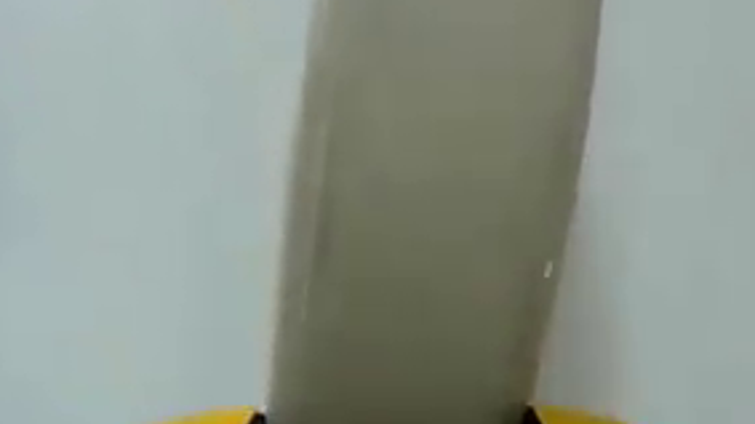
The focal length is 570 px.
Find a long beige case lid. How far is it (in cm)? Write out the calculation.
Position in the image: (446, 126)
Opposite edges: (294, 140), (577, 176)
Apparent span = sqrt((577 - 294)^2 + (176 - 140)^2) = 285 px
Physical span ≈ 5.4 cm
Distance = focal length * physical span / apparent span = 570 * 5.4 / 285 = 10.8 cm
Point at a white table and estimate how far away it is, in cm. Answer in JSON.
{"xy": [65, 126], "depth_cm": 21.2}
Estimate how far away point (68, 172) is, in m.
0.207
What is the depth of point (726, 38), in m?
0.201
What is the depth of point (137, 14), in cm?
22.3
